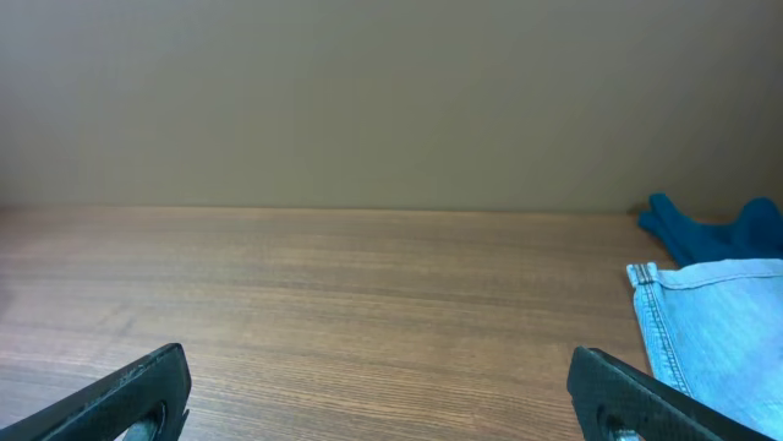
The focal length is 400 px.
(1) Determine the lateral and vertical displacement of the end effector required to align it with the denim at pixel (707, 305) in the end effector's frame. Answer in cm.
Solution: Right by 29.9 cm / down by 15.6 cm.
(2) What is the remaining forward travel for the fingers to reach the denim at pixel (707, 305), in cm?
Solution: About 23.2 cm.
